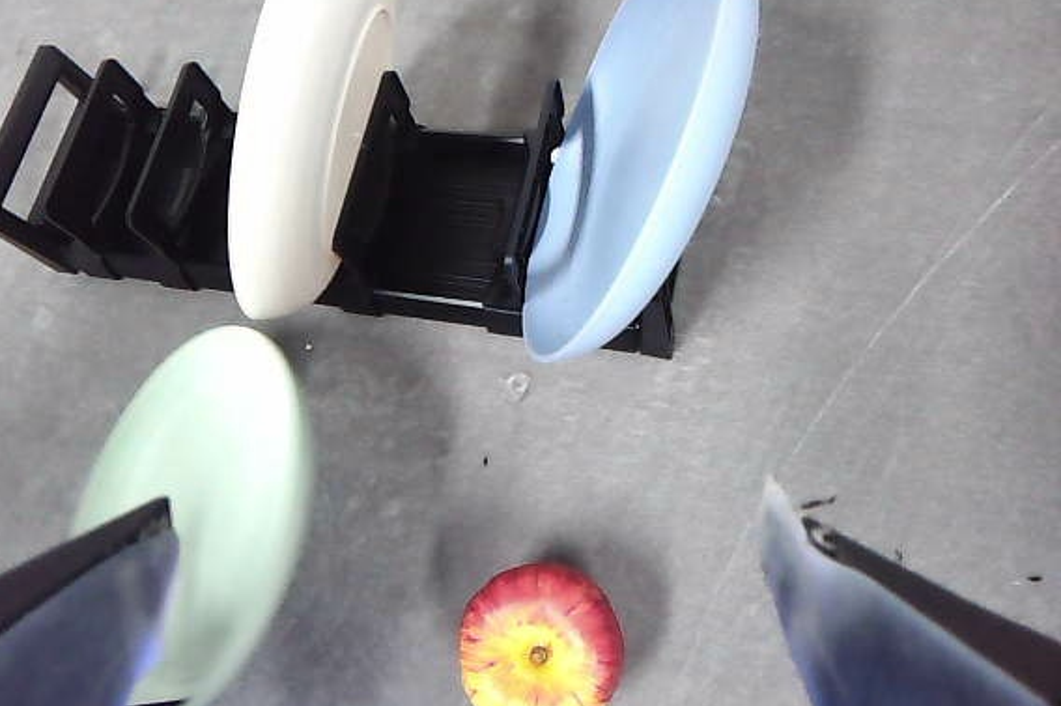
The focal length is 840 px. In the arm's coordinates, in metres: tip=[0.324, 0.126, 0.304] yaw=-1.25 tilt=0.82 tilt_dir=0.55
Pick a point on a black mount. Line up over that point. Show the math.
Black mount: at (436, 230)
Going straight down, the gripper lands at: (609, 653)
Gap right in the image ≈ -0.089 m
Gap up in the image ≈ 0.234 m
Image right, in the arm's axes = (cos(yaw), sin(yaw)) = (cos(-1.25), sin(-1.25)) = (0.315, -0.949)
Image up, in the arm's axes = (-sin(yaw), cos(yaw)) = (0.949, 0.315)
Move = gap right · image right + gap up · image up = -0.089 · (0.315, -0.949) + 0.234 · (0.949, 0.315) = (0.194, 0.158) m
New position = tip + move = (0.324, 0.126) + (0.194, 0.158) = (0.518, 0.284) m
Distance to move = √(0.194² + 0.158²) = 0.250 m
Lined up before the move (within 0.02 m)? 0.250 ≥ 0.02, so no
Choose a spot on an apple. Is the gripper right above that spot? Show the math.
Apple: at (540, 632)
Going straight down, the gripper lands at: (609, 653)
Gap right in the image ≈ -0.027 m
Gap up in the image ≈ 0.008 m
Image right, in the arm's axes = (cos(yaw), sin(yaw)) = (cos(-1.25), sin(-1.25)) = (0.315, -0.949)
Image up, in the arm's axes = (-sin(yaw), cos(yaw)) = (0.949, 0.315)
Move = gap right · image right + gap up · image up = -0.027 · (0.315, -0.949) + 0.008 · (0.949, 0.315) = (-0.001, 0.028) m
New position = tip + move = (0.324, 0.126) + (-0.001, 0.028) = (0.323, 0.154) m
Distance to move = √((-0.001)² + 0.028²) = 0.028 m
Lined up (within 0.02 m)? 0.028 ≥ 0.02, so no
